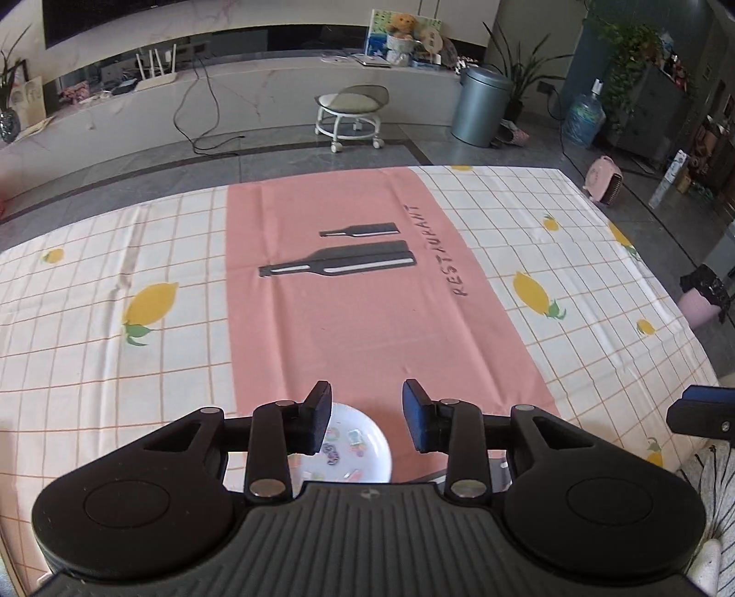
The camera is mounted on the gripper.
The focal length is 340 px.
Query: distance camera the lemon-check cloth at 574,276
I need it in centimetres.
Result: 42.3 cm.
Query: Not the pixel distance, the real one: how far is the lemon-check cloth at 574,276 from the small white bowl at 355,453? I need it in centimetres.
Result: 38.3 cm.
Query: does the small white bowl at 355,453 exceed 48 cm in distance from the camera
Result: No.
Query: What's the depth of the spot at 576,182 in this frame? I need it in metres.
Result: 1.550 m.
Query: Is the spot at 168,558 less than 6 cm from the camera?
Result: Yes.
